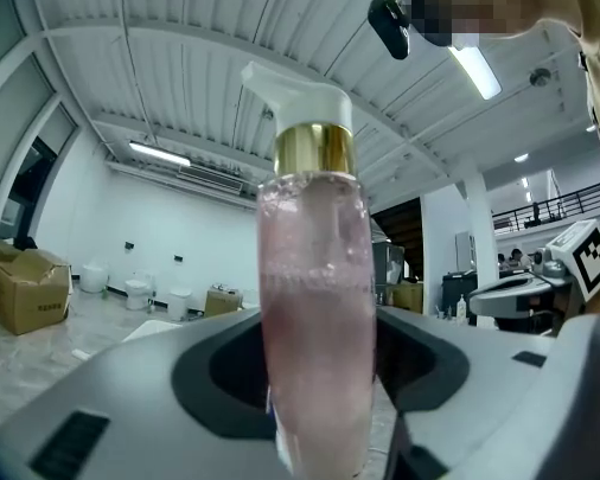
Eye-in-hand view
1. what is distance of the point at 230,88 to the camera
About 1.50 meters
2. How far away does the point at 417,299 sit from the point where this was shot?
About 2.25 meters
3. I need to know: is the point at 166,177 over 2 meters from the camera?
Yes
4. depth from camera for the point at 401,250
About 3.30 meters
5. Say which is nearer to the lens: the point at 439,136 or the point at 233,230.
The point at 439,136
